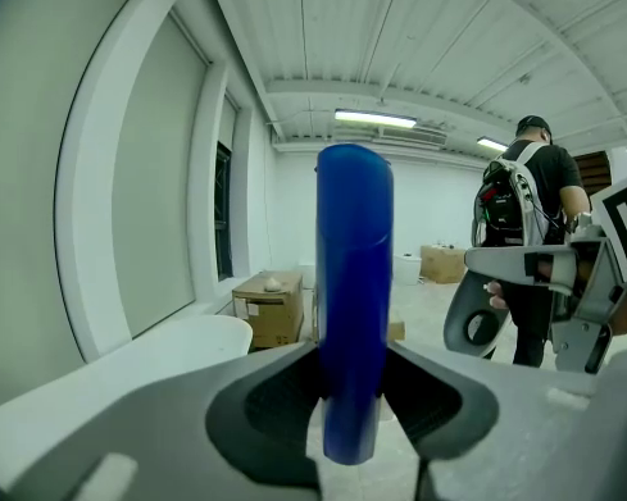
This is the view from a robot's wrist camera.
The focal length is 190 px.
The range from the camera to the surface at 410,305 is 7.2 ft.
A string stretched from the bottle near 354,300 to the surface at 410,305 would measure 8.3 ft.
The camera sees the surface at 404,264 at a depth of 10.1 ft.
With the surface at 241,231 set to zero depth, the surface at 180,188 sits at -3.0 ft.
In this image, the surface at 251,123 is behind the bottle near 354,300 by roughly 6.9 ft.
